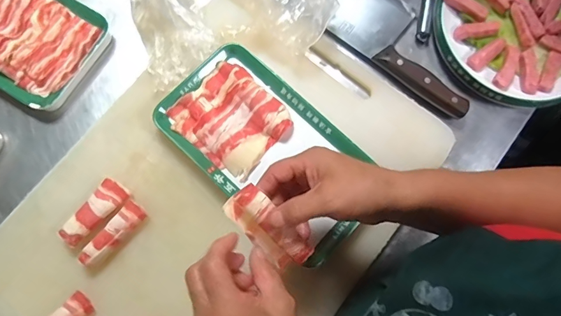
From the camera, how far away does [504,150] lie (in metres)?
0.512

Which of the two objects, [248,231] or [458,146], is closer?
[248,231]

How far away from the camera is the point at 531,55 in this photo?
50.6 centimetres

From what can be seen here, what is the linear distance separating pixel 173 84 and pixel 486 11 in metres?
0.398

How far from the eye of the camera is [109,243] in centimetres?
42.8

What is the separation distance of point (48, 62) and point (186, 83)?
16.6cm

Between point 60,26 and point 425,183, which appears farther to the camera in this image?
point 60,26

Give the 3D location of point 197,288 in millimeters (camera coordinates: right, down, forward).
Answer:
(-61, 95, 301)

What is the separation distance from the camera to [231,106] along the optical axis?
0.461 meters

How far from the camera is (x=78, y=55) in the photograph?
49.6 cm

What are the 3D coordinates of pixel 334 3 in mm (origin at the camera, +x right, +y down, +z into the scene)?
(62, -179, 478)

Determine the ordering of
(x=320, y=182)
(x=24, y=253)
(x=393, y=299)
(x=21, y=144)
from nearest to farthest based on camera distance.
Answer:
(x=393, y=299)
(x=320, y=182)
(x=24, y=253)
(x=21, y=144)

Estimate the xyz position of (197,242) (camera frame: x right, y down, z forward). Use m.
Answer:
(-0.088, 0.090, 0.442)

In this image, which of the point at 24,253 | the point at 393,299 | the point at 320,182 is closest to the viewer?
the point at 393,299

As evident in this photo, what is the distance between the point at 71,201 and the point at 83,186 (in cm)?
2.0

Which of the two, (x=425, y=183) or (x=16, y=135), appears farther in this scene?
(x=16, y=135)

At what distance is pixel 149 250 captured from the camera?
44.2cm

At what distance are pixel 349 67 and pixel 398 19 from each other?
0.308 feet

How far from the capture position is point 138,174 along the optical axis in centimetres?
46.3

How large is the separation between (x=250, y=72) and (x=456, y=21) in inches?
10.62

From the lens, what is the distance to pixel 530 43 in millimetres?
510

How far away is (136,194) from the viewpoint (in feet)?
1.497
